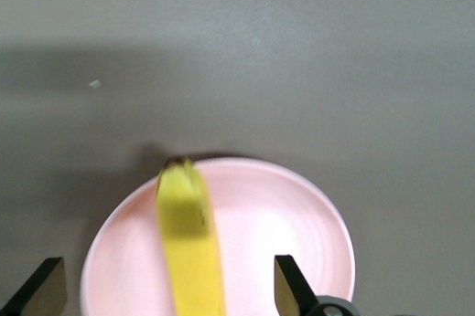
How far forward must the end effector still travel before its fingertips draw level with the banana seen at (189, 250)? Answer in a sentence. In the gripper's forward direction, the gap from the tips to the banana seen at (189, 250) measures 3.0 in.
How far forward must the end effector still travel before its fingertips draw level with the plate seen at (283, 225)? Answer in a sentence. In the gripper's forward direction, the gap from the tips to the plate seen at (283, 225) measures 3.7 in.
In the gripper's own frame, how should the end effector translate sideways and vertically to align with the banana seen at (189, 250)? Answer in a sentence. To line the gripper up with the banana seen at (189, 250) in its own frame, it should move 0.4 in to the right and 1.2 in down.
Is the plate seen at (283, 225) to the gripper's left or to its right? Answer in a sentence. From the hand's current position, the plate seen at (283, 225) is to the right.
